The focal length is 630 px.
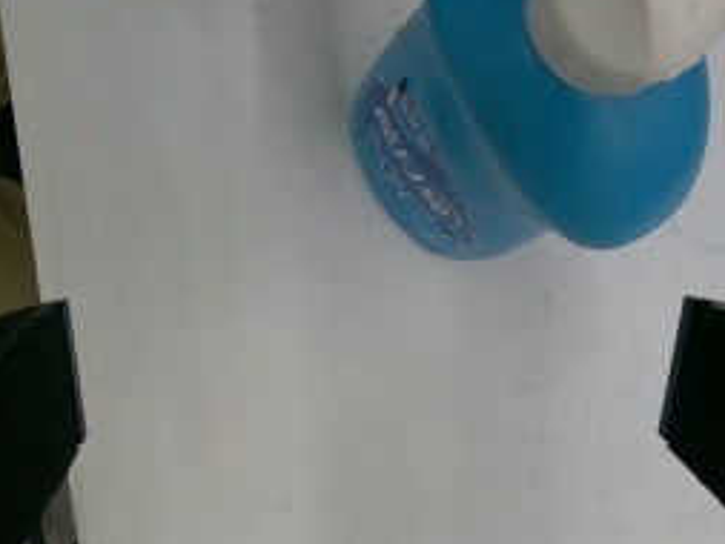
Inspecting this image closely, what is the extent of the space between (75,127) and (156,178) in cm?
4.5

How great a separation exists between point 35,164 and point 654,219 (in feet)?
0.841

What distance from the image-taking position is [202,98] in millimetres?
288

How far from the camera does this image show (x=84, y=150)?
0.921 ft

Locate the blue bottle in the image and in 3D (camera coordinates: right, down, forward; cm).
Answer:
(543, 124), at (3.8, -3.1, 13.7)

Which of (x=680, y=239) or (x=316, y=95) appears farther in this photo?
(x=680, y=239)

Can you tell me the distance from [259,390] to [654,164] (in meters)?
0.201

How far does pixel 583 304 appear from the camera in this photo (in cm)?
30.9

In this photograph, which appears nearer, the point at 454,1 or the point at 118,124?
the point at 454,1

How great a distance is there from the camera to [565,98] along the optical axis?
0.133 m

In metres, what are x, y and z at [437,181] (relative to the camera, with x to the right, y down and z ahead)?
(0.024, -0.029, 0.207)

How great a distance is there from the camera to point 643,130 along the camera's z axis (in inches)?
5.45

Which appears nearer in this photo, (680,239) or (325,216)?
(325,216)

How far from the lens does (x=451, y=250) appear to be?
0.886 ft

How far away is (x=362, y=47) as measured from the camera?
0.297 m

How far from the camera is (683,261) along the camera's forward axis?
0.315 metres

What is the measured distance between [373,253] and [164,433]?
0.130m

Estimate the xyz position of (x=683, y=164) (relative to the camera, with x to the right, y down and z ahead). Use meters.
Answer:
(0.071, -0.024, 0.147)
